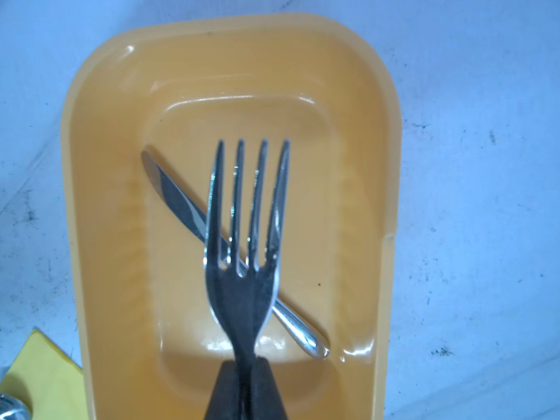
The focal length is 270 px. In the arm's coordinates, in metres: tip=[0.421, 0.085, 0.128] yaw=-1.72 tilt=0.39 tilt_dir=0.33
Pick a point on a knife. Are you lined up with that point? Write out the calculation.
Knife: at (178, 205)
Spot straight below the gripper: (266, 272)
Error right in the image ≈ -0.064 m
Error up in the image ≈ 0.046 m
Image right, in the arm's axes = (cos(yaw), sin(yaw)) = (cos(-1.72), sin(-1.72)) = (-0.149, -0.989)
Image up, in the arm's axes = (-sin(yaw), cos(yaw)) = (0.989, -0.149)
Move = error right * image right + error up * image up = -0.064 * (-0.149, -0.989) + 0.046 * (0.989, -0.149) = (0.055, 0.056) m
Goal = tip + move = (0.421, 0.085) + (0.055, 0.056) = (0.476, 0.141) m
Distance to move = sqrt(0.055^2 + 0.056^2) = 0.078 m
Lined up (within 0.02 m)? 0.078 >= 0.02, so no
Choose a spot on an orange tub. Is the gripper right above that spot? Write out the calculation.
Orange tub: at (94, 235)
Spot straight below the gripper: (266, 272)
Error right in the image ≈ -0.094 m
Error up in the image ≈ 0.033 m
Image right, in the arm's axes = (cos(yaw), sin(yaw)) = (cos(-1.72), sin(-1.72)) = (-0.149, -0.989)
Image up, in the arm's axes = (-sin(yaw), cos(yaw)) = (0.989, -0.149)
Move = error right * image right + error up * image up = -0.094 * (-0.149, -0.989) + 0.033 * (0.989, -0.149) = (0.047, 0.088) m
Goal = tip + move = (0.421, 0.085) + (0.047, 0.088) = (0.468, 0.173) m
Distance to move = sqrt(0.047^2 + 0.088^2) = 0.100 m
Lined up (within 0.02 m)? 0.100 >= 0.02, so no
